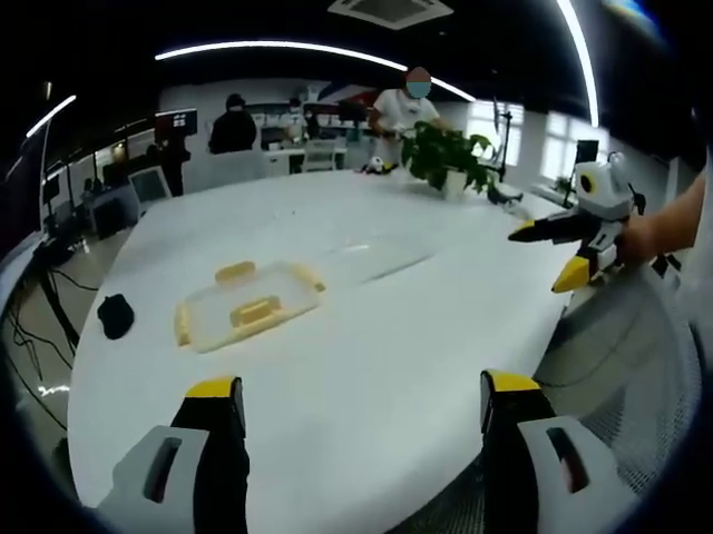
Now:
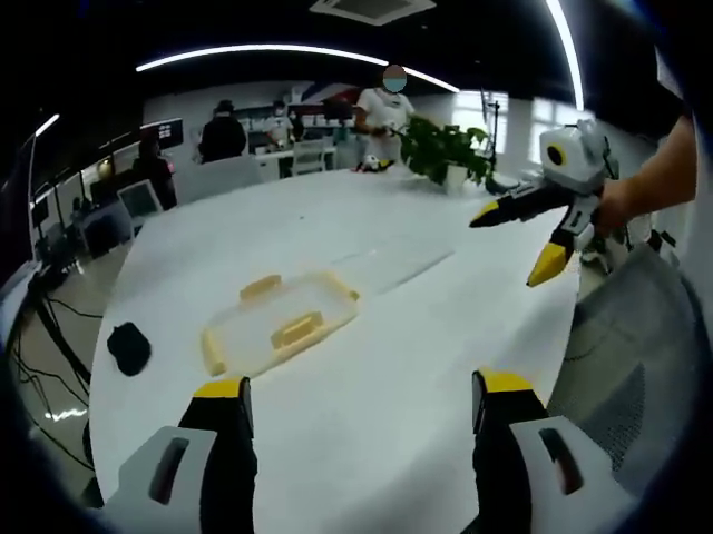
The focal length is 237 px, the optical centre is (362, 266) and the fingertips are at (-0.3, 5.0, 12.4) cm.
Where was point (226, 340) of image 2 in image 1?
[195, 314]
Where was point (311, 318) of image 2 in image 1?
[268, 302]
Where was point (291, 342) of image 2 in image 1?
[250, 322]
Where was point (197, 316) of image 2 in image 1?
[178, 293]
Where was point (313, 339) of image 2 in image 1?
[273, 322]
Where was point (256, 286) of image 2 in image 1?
[230, 270]
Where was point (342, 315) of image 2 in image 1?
[303, 303]
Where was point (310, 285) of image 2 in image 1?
[280, 274]
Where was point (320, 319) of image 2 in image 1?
[278, 304]
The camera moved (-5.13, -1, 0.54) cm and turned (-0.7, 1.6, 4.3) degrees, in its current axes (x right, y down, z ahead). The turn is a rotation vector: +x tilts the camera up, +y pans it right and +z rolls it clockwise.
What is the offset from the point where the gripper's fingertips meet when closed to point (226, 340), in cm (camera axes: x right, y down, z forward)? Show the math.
In image 1: (195, 314)
Lens distortion: too large to triangulate
Estimated depth ≈ 23.2 cm
Right of the camera ≈ -15.7 cm
Down from the camera ≈ 8.5 cm
Offset = (right, down, depth) − fingertips = (-15.7, 8.5, 23.2) − (-0.3, 5.0, 12.4) = (-15.4, 3.5, 10.8) cm
Would closing now pinch that exact spot? no
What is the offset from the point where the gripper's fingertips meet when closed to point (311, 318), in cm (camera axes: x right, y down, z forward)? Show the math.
In image 1: (268, 302)
Lens distortion: too large to triangulate
Estimated depth ≈ 23.1 cm
Right of the camera ≈ -5.1 cm
Down from the camera ≈ 5.2 cm
Offset = (right, down, depth) − fingertips = (-5.1, 5.2, 23.1) − (-0.3, 5.0, 12.4) = (-4.8, 0.2, 10.7) cm
Would closing now pinch that exact spot? no
